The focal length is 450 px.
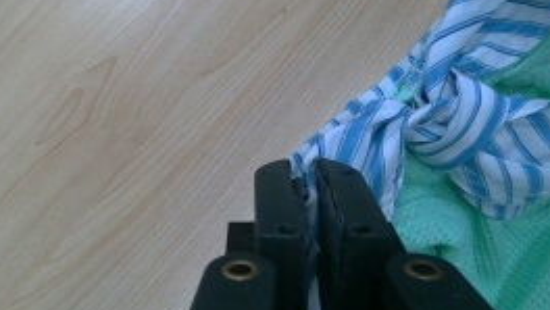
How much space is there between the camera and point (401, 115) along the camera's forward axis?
0.315 ft

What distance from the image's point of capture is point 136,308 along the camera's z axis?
0.18 m

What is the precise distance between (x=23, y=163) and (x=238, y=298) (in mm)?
190

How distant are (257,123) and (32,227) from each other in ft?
0.37

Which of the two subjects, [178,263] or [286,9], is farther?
[286,9]

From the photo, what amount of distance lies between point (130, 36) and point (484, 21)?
7.52 inches

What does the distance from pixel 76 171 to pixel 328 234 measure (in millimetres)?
163

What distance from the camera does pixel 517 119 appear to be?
10.3 centimetres

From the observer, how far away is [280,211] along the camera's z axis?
83 millimetres

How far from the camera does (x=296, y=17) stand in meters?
0.24

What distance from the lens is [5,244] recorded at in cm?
19.5

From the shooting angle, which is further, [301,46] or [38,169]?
[301,46]

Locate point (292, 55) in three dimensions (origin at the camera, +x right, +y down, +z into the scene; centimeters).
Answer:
(0.9, -5.1, 23.3)

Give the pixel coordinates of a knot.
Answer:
(451,119)

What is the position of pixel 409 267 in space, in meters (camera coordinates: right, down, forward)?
(0.020, 0.017, 0.069)

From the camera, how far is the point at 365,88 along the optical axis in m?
0.22

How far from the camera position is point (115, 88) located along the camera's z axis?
0.751ft

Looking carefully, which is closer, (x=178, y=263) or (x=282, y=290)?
(x=282, y=290)
